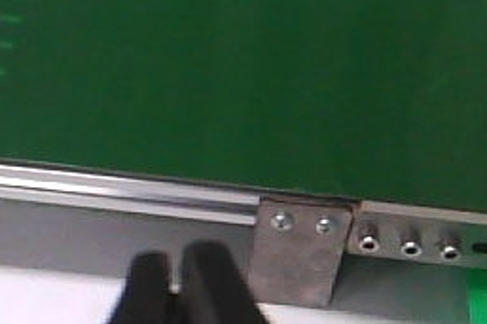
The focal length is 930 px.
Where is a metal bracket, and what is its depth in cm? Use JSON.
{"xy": [302, 234], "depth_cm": 33.9}
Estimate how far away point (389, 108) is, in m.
0.356
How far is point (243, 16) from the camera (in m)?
0.387
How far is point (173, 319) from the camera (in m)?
0.093
